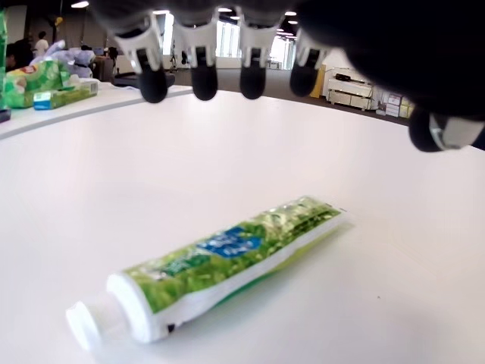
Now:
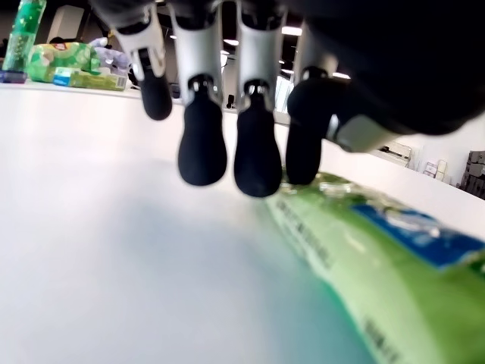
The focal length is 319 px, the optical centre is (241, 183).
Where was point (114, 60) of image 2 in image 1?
[76, 59]
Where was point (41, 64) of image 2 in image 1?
[17, 93]
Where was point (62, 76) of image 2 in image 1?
[41, 100]
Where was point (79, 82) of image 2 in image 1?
[59, 101]
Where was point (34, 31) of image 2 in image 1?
[2, 64]
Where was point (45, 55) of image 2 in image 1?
[19, 83]
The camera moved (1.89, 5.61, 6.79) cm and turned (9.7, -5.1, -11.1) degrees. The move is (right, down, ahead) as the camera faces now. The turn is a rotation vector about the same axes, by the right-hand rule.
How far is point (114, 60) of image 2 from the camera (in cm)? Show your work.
Same point in image 1: (76, 59)
Lens distortion: too large to triangulate
Depth ≈ 89.9 cm
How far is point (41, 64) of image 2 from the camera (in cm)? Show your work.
Same point in image 1: (17, 93)
Lens distortion: too large to triangulate
Depth ≈ 47.9 cm
